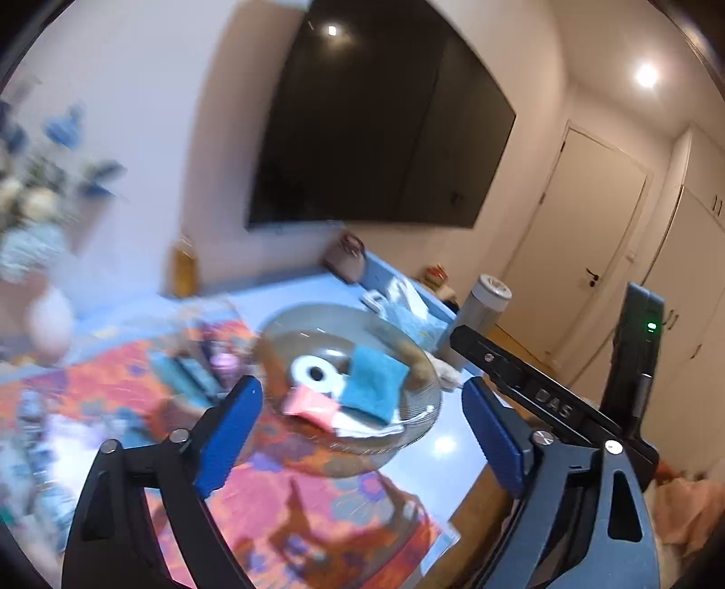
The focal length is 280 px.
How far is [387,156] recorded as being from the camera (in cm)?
51.6

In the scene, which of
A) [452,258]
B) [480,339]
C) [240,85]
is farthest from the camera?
[452,258]

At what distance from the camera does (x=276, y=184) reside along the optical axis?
15.32 inches

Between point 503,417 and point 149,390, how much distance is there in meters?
0.395

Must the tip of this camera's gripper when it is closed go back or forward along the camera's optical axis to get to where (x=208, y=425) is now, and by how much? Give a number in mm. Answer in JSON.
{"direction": "back", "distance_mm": 53}

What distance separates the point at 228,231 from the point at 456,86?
632 mm

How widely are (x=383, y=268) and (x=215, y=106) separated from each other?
493mm

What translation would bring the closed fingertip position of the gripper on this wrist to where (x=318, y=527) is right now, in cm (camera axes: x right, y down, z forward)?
(-4.4, 20.9, 9.7)

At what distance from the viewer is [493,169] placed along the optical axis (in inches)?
35.58

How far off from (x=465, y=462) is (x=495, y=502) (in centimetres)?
96.1

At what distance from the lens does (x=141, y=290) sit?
0.399 meters

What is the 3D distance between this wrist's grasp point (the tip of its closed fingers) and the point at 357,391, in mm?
276

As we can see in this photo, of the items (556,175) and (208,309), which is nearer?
(208,309)

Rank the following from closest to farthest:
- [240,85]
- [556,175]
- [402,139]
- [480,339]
1. [480,339]
2. [240,85]
3. [402,139]
4. [556,175]

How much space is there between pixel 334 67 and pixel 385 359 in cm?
47.8

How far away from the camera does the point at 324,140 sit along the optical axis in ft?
1.306

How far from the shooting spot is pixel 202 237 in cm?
44.3

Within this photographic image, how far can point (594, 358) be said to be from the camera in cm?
168.9

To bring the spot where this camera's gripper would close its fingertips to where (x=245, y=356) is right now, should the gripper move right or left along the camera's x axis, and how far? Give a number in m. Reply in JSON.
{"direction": "left", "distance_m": 0.110}

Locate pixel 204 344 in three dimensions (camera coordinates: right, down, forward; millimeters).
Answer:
(-142, 38, 225)

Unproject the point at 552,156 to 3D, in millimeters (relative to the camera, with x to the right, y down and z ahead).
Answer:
(1573, -1196, 1634)

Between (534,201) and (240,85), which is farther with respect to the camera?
(534,201)

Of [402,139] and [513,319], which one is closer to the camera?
[402,139]

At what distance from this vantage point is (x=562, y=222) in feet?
5.918

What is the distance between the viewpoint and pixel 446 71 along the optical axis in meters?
0.454

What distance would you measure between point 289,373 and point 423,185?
56.0cm

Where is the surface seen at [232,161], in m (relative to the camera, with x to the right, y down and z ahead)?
(-0.217, -0.241, 0.396)
